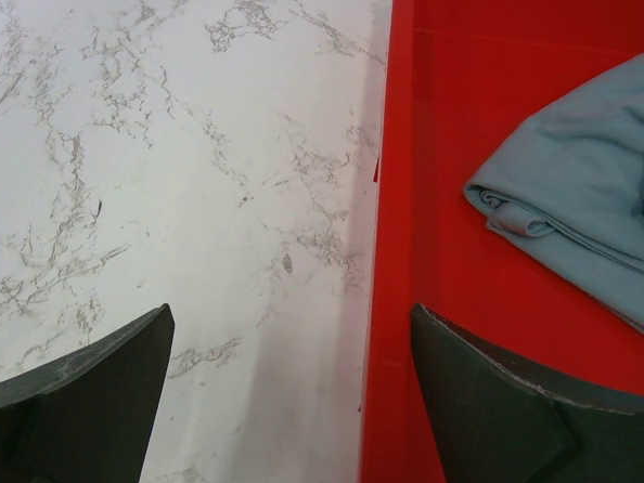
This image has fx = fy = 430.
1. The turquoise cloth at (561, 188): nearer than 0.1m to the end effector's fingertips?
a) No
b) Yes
a)
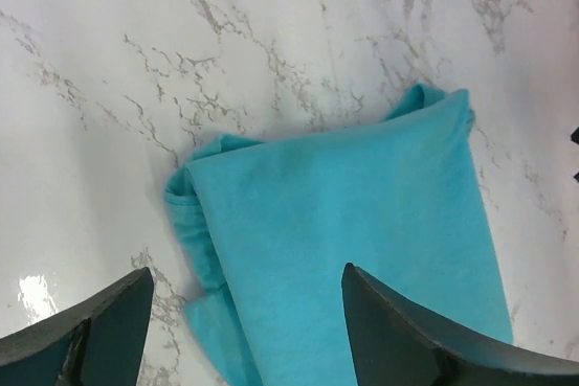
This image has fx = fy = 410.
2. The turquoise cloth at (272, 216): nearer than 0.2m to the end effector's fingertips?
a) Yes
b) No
a)
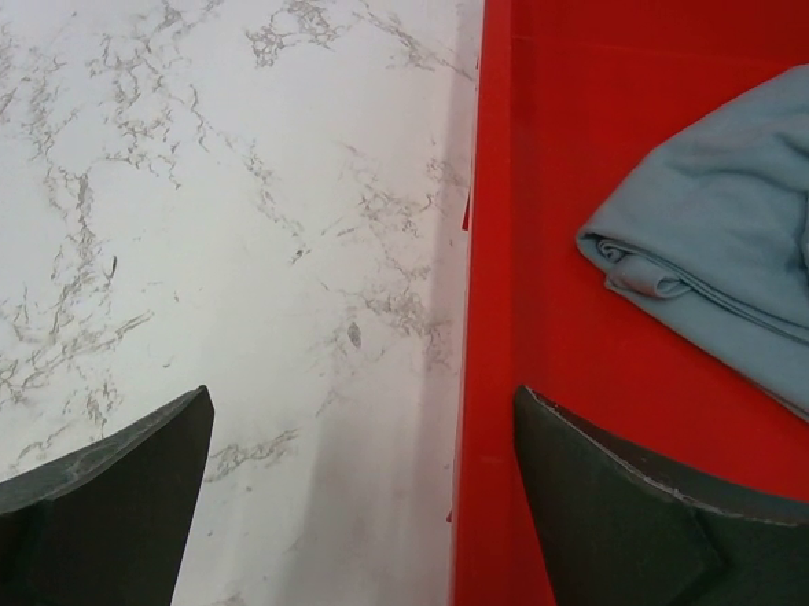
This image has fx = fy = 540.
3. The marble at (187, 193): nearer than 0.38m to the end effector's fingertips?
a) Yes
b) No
a)
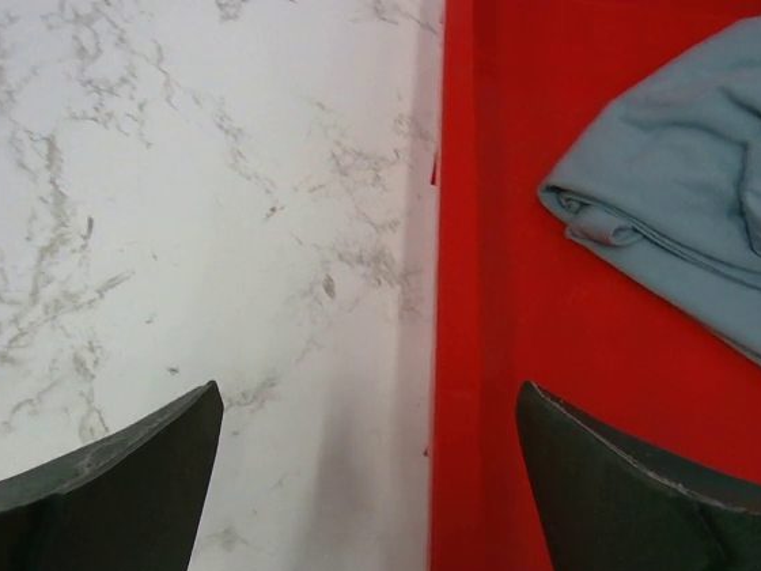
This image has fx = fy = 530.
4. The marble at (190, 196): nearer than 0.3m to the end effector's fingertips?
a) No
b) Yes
b)
